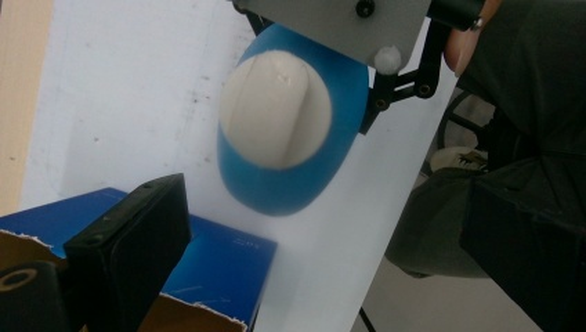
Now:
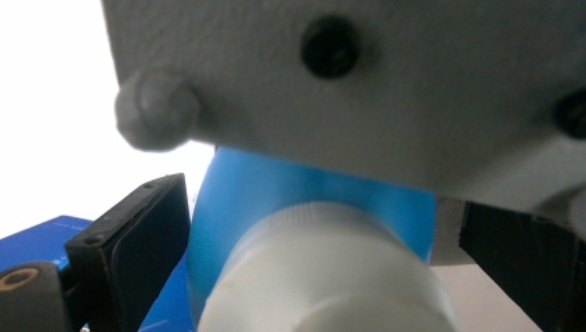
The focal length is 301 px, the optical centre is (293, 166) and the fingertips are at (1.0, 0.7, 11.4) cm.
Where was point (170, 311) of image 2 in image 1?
[201, 281]
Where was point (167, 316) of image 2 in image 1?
[200, 282]
